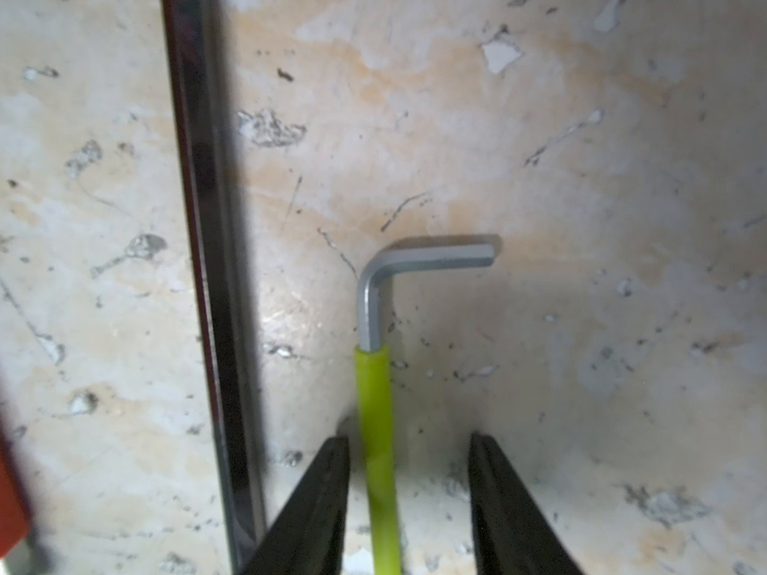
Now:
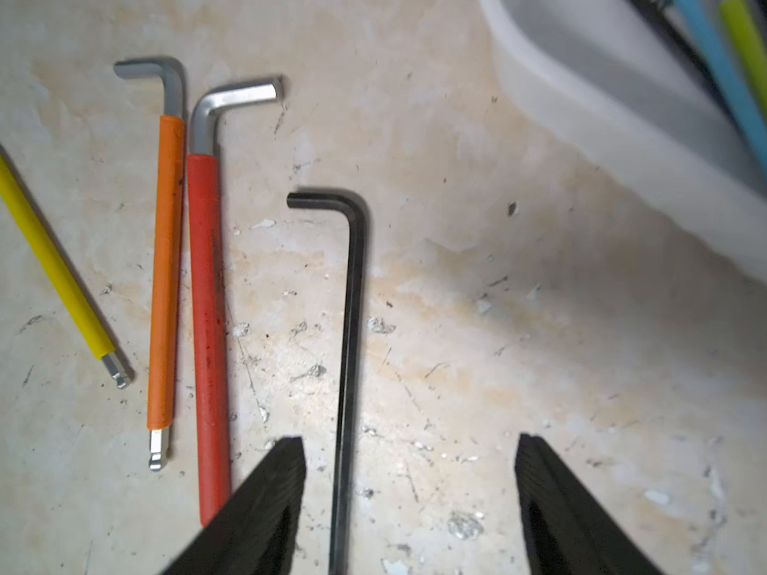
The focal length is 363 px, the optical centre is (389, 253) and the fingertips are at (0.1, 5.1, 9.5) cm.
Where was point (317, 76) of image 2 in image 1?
out of view
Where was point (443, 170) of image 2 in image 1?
out of view
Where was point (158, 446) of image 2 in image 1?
out of view
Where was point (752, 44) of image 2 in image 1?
out of view
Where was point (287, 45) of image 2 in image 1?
out of view
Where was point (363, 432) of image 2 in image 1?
[267, 353]
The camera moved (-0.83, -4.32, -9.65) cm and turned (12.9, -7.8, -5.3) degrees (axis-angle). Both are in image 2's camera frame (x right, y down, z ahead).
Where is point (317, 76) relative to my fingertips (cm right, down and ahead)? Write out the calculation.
Same point in image 1: out of view, so can't triangulate
Depth by eye ≈ 18.8 cm
Right of the camera ≈ -3.8 cm
Down from the camera ≈ -8.6 cm
Offset = (right, down, depth) - fingertips = (-3.8, -8.6, 18.8) - (0.1, 5.1, 9.5) = (-3.9, -13.7, 9.3) cm
Between the fingers? no
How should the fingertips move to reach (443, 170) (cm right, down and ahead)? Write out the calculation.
Same point in image 1: out of view, so can't triangulate
Depth by eye ≈ 18.0 cm
Right of the camera ≈ 2.7 cm
Down from the camera ≈ -3.9 cm
Offset = (right, down, depth) - fingertips = (2.7, -3.9, 18.0) - (0.1, 5.1, 9.5) = (2.6, -9.0, 8.5) cm
Between the fingers? no
